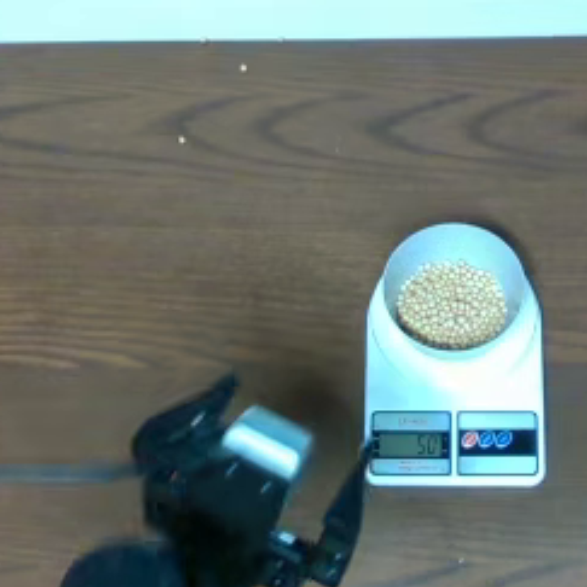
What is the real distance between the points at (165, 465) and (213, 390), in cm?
6.6
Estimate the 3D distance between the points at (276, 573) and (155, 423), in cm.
10.8
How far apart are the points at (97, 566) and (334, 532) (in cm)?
14.5
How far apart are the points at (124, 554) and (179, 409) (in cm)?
13.6
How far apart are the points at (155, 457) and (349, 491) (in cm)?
11.1
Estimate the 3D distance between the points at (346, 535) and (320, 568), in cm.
4.8
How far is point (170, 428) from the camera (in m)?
0.62
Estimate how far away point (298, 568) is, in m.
0.60
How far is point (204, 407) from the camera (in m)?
0.64
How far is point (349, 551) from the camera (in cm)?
62.4
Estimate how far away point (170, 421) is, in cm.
62.5
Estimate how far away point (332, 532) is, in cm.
61.4
